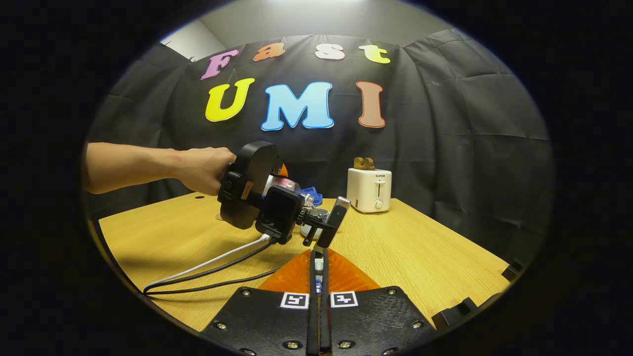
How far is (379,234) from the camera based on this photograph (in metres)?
0.366

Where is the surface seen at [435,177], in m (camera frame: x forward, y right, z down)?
(0.626, 0.588, -0.026)

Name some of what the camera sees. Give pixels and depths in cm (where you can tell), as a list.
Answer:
- small white toaster (368, 190): 51.6 cm
- plain pale wall (316, 20)
- black cloth (445, 123): 53.6 cm
- light wood table (420, 257): 23.2 cm

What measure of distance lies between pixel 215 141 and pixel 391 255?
3.015 feet

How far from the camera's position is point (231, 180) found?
16.5 centimetres

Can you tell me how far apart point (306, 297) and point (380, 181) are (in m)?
0.495

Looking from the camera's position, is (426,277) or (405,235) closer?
(426,277)

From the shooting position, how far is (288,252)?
29.3 centimetres

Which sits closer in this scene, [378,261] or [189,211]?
[378,261]

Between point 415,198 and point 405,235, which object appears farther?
point 415,198

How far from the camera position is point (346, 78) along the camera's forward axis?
2.194 feet

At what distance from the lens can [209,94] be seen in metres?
0.645

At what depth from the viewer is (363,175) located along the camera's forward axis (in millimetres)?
521

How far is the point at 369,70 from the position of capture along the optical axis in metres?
0.660

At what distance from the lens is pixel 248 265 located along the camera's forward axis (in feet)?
0.760

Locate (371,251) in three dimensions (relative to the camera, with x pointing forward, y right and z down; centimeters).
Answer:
(28.3, 11.2, 16.4)

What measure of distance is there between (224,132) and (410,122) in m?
0.993

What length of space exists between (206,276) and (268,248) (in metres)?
0.157
